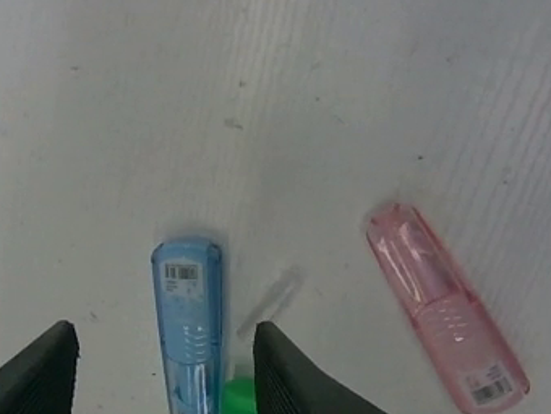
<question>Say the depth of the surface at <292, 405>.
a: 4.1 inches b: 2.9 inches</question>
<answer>a: 4.1 inches</answer>
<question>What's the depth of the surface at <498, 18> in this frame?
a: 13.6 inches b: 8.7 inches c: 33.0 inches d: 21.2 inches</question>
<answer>b: 8.7 inches</answer>
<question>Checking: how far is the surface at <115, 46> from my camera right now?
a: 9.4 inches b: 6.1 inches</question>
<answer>a: 9.4 inches</answer>
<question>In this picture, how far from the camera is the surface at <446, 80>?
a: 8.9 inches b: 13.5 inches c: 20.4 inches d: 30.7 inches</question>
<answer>a: 8.9 inches</answer>
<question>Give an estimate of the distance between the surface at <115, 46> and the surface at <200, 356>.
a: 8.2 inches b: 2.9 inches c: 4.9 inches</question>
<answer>c: 4.9 inches</answer>
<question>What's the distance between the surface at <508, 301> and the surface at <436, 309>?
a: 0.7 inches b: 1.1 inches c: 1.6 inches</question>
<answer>b: 1.1 inches</answer>
